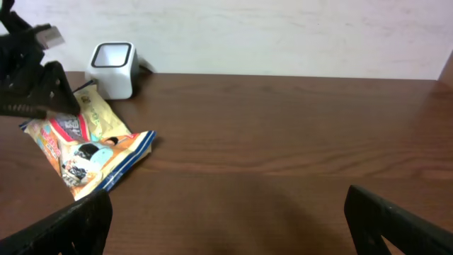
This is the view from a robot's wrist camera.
the scanner is the destination; in depth from the camera, the packet goes farther
The packet is the target; the vertical direction the scanner needs to travel in the image is down.
The sideways direction that takes the gripper away from the packet is right.
Horizontal centring requires the scanner to move toward the right.
